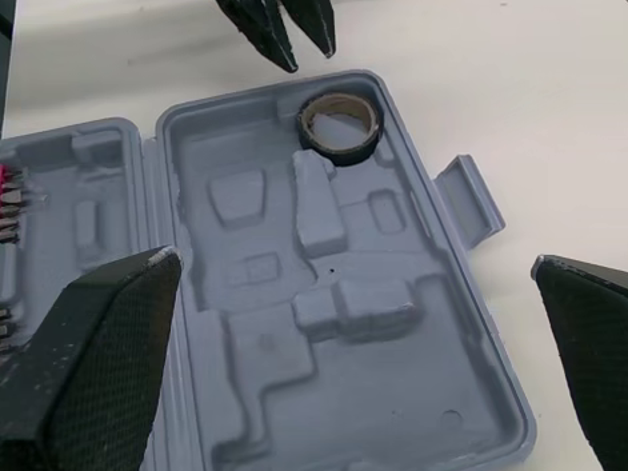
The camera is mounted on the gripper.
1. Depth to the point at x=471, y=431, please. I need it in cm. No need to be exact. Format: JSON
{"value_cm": 19}
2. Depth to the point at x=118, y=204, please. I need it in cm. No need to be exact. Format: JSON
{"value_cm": 25}
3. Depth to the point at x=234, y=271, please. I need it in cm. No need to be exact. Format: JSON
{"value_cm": 23}
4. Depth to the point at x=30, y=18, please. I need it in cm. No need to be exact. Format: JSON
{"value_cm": 35}
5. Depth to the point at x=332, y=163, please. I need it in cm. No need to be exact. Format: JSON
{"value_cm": 25}
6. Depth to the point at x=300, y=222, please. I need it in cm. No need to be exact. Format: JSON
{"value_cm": 23}
